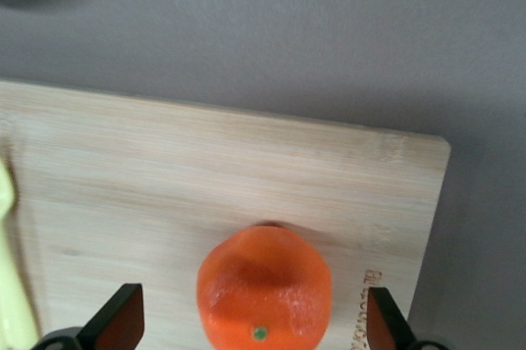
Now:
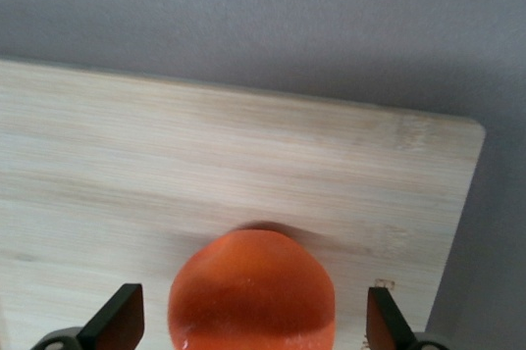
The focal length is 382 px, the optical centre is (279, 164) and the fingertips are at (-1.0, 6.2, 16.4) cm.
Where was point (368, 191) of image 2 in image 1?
[358, 195]
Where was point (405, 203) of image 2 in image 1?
[389, 205]
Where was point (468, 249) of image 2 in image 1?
[442, 245]
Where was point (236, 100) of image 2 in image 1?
[252, 121]
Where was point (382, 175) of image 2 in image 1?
[369, 182]
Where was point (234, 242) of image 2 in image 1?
[249, 236]
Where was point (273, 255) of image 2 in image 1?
[281, 245]
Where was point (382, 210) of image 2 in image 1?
[370, 211]
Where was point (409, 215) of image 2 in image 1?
[392, 215]
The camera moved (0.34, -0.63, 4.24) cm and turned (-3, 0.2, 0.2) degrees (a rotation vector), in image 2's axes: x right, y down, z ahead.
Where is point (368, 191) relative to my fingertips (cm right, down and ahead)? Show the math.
Same point in image 1: (358, 195)
Lens distortion: small
Without the rotation = (358, 195) rotated by (3, -0.2, -0.2) degrees = (356, 175)
Shift in y = 175 - 191 = -16 px
Pixels from centre = 175 - 164 = 11 px
Depth = (focal length × move down - pixels from centre × move ahead) / shift = (382 × (-0.63) - 11 × 4.24) / (-16) = (-240.66 - 46.64) / (-16) = -287.3 / (-16) = 18.0 cm
Right of the camera = (x - centre x) × depth / focal length = (368 - 279) × 18.0 / 382 = 4.2 cm
Down from the camera = (y - centre y) × depth / focal length = (191 - 164) × 18.0 / 382 = 1.3 cm
From the fingertips = (right, down, depth) - fingertips = (4.2, 1.3, 18.0) - (-1.0, 6.2, 16.4) = (5.2, -4.9, 1.6) cm
Between the fingers? no
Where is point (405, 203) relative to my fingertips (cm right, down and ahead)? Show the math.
Same point in image 1: (389, 205)
Lens distortion: small
Without the rotation = (389, 205) rotated by (3, -0.2, -0.2) degrees = (387, 184)
Shift in y = 184 - 203 = -19 px
Pixels from centre = 184 - 164 = 20 px
Depth = (focal length × move down - pixels from centre × move ahead) / shift = (382 × (-0.63) - 20 × 4.24) / (-19) = (-240.66 - 84.8) / (-19) = -325.46 / (-19) = 17.1 cm
Right of the camera = (x - centre x) × depth / focal length = (405 - 279) × 17.1 / 382 = 5.6 cm
Down from the camera = (y - centre y) × depth / focal length = (203 - 164) × 17.1 / 382 = 1.7 cm
From the fingertips = (right, down, depth) - fingertips = (5.6, 1.7, 17.1) - (-1.0, 6.2, 16.4) = (6.6, -4.5, 0.7) cm
Between the fingers? no
